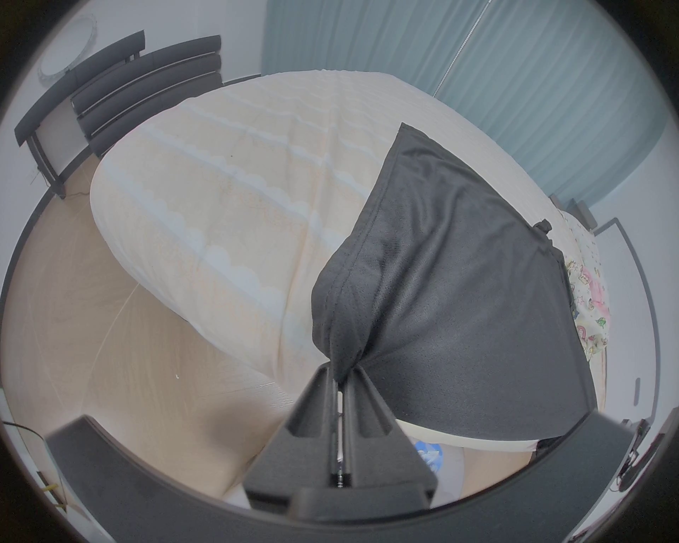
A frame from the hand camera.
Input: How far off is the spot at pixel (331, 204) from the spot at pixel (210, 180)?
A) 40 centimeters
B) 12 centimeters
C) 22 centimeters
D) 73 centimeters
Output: B
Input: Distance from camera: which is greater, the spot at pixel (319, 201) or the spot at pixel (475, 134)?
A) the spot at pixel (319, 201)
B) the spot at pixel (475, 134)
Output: B
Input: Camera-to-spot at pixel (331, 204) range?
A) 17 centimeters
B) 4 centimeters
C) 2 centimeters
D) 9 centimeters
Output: A
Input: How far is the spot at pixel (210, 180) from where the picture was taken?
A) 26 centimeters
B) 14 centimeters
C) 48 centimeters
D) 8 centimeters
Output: B
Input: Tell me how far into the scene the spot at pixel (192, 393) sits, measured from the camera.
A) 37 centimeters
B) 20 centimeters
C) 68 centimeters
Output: A
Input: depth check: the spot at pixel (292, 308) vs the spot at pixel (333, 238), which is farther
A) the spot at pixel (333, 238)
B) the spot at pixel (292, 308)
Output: A
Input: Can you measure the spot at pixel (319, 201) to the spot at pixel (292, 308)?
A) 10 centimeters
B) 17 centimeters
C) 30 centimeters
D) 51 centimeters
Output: A
